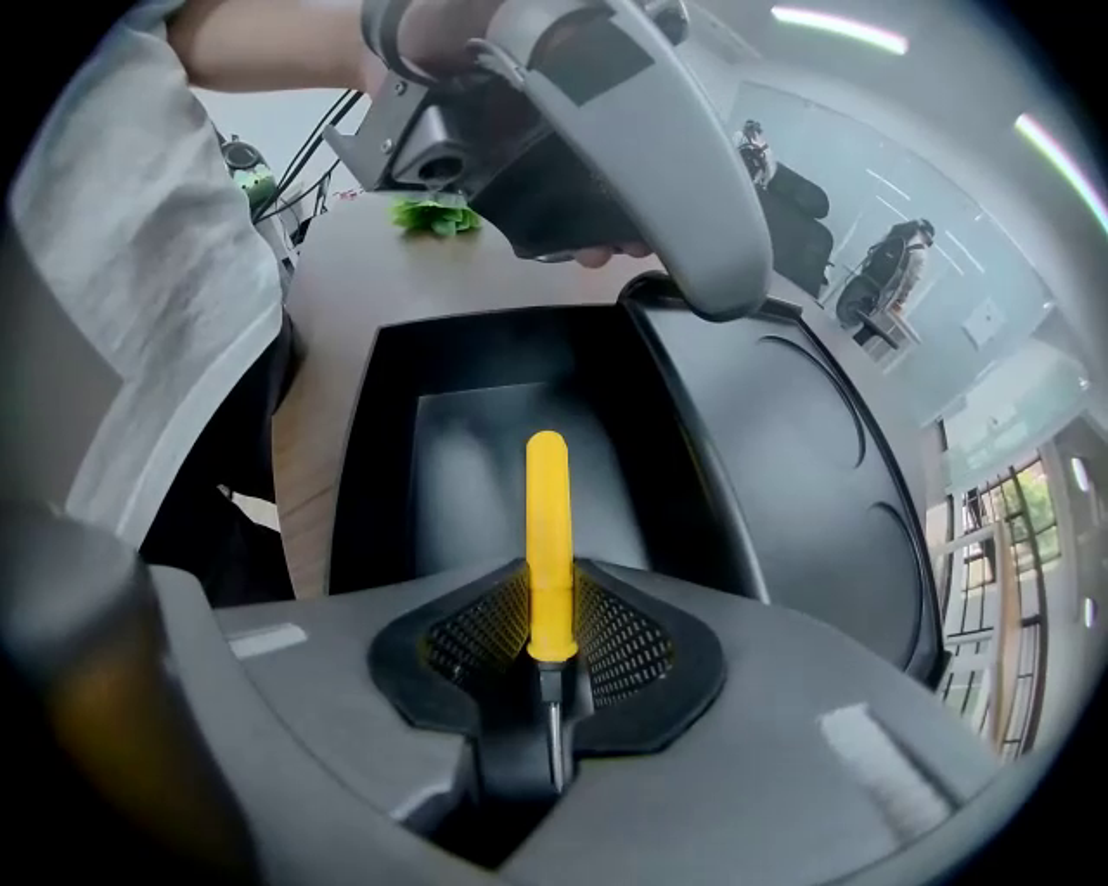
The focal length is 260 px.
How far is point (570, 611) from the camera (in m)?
0.103
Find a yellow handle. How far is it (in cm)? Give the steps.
Position in the image: (547, 457)
Endpoints: (526, 547), (571, 546)
Apparent size = sqrt((571 - 526)^2 + (547 - 546)^2) = 45 px
True size: about 2.1 cm
Depth = focal length * true size / apparent size = 260 * 2.1 / 45 = 12.1 cm
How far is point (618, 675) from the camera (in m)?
0.063
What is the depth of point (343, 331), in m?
0.184
